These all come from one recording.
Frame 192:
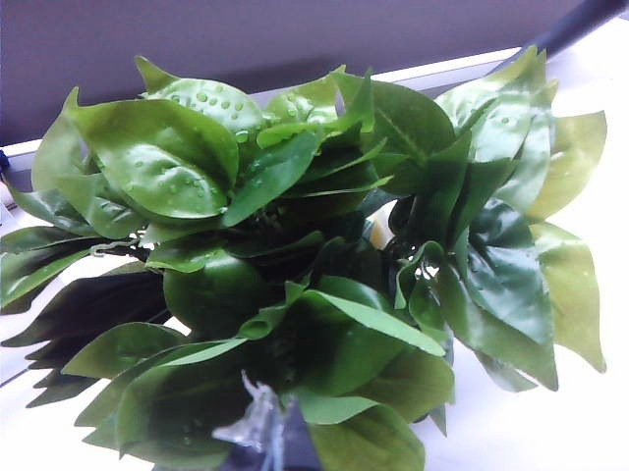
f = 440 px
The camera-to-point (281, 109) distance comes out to 21.4 cm.
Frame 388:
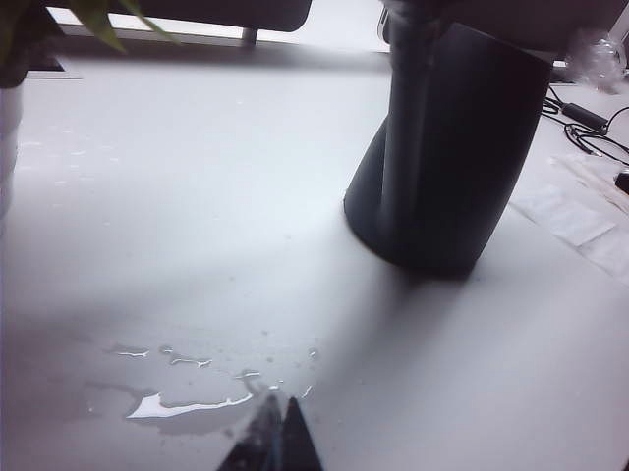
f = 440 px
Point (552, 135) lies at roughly 81.5 cm from the camera.
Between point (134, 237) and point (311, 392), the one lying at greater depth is point (134, 237).
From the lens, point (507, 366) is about 31.2 cm away.
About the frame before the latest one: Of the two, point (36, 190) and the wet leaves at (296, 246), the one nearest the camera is the wet leaves at (296, 246).
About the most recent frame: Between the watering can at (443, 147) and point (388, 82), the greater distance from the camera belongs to point (388, 82).
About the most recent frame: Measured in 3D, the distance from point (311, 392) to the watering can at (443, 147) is 19.2 cm.
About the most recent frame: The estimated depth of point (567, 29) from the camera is 133.0 cm.
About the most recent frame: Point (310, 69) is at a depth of 70.9 cm.
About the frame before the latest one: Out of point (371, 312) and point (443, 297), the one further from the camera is point (443, 297).
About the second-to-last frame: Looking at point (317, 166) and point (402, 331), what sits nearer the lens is point (402, 331).
